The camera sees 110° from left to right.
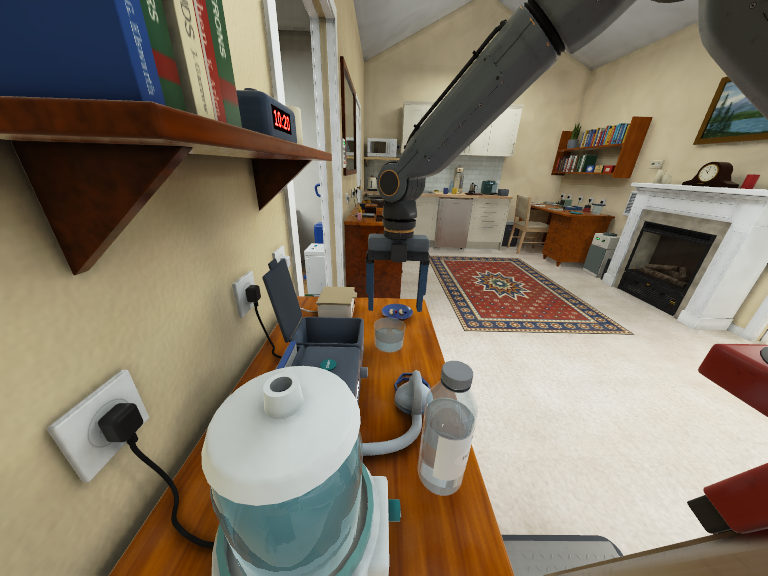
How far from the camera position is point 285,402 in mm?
217

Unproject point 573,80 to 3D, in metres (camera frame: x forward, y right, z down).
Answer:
(4.245, 2.975, -3.258)

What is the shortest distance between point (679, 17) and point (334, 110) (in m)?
3.95

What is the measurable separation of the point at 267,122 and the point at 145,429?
1.570 ft

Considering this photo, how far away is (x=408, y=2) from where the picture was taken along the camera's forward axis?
3.12 metres

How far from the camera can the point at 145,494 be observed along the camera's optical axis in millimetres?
373

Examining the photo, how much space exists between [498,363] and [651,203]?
2681 mm

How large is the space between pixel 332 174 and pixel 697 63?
13.037ft

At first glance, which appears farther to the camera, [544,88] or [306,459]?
[544,88]

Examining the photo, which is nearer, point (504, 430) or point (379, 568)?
point (379, 568)

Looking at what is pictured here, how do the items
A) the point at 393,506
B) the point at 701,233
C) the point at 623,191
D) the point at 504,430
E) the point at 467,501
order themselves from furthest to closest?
the point at 623,191 → the point at 701,233 → the point at 504,430 → the point at 467,501 → the point at 393,506

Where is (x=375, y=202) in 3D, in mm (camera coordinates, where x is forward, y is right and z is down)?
(3007, -95, -951)

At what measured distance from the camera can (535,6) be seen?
1.042ft

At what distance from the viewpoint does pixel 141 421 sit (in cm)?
32.5

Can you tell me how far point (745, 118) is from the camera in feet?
7.83

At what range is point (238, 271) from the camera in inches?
23.80

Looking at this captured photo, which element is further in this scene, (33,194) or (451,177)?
(451,177)

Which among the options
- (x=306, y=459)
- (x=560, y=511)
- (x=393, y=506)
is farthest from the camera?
(x=560, y=511)

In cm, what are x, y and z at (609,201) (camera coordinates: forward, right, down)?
(380.7, 317.5, -121.8)

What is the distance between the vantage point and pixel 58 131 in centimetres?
16.4

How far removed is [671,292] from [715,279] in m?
0.38

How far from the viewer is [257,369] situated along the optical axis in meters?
0.62

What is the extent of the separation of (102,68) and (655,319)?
3.77 metres
